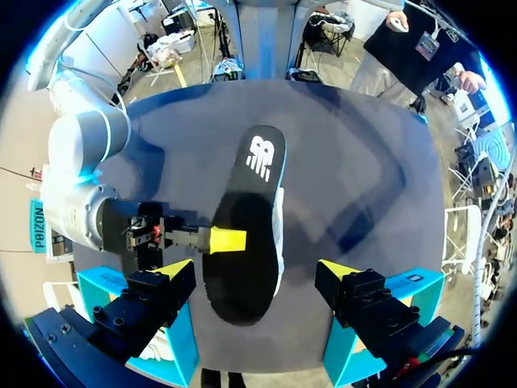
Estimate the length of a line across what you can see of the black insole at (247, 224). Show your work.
True size: about 6.6 cm
Edge pixels: (212, 223), (272, 226)
Size in pixels = sqrt((272 - 212)^2 + (226 - 223)^2) = 60 px
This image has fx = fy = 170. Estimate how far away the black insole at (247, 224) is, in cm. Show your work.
Distance from the camera = focal length * true size / size in pixels = 170 * 6.6 / 60 = 18.7 cm
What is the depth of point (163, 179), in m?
0.430
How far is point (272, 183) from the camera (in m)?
0.190
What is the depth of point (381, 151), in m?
0.426
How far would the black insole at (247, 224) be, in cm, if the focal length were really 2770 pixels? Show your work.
Distance from the camera = focal length * true size / size in pixels = 2770 * 6.6 / 60 = 304.7 cm
